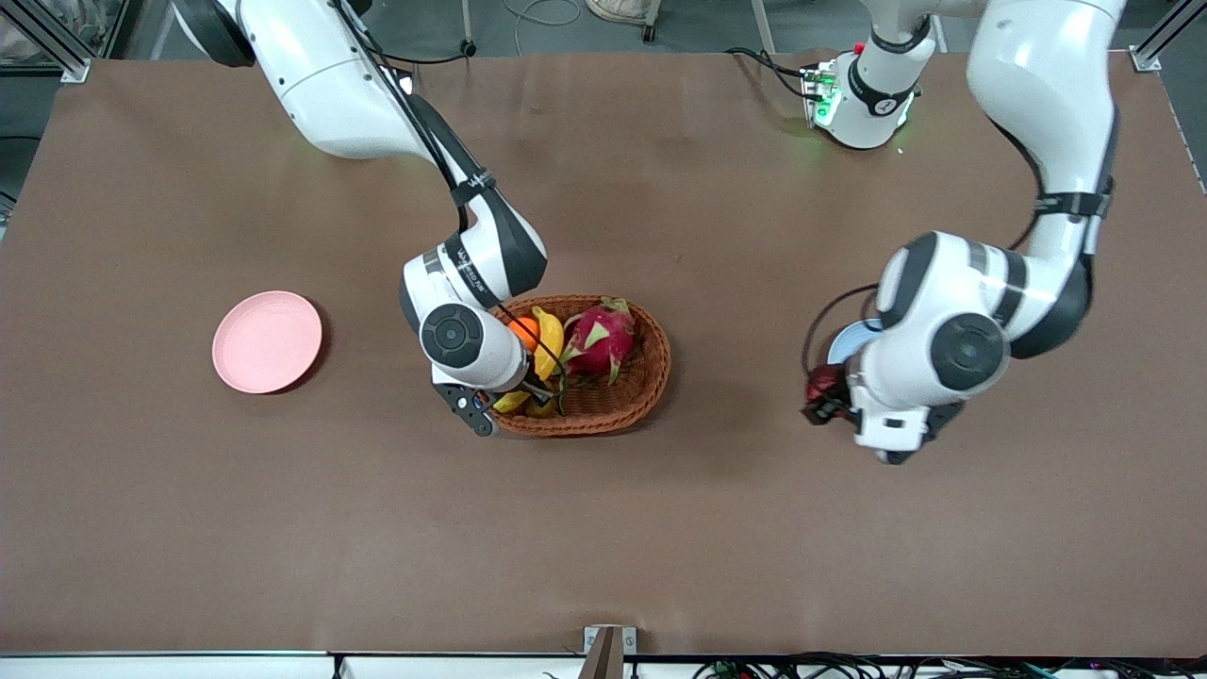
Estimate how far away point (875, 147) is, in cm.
127.6
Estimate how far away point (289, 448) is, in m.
1.081
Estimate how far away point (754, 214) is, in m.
1.230
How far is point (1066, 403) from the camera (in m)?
1.084
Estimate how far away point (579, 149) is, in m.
1.282
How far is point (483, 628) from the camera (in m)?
0.975
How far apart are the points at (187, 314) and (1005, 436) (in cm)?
149.1
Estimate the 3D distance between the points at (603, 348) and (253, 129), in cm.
92.5
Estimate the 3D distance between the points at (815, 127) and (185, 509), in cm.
137.3
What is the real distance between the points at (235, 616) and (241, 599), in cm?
2.5
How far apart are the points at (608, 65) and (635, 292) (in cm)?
53.6
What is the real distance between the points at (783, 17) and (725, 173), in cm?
158.3
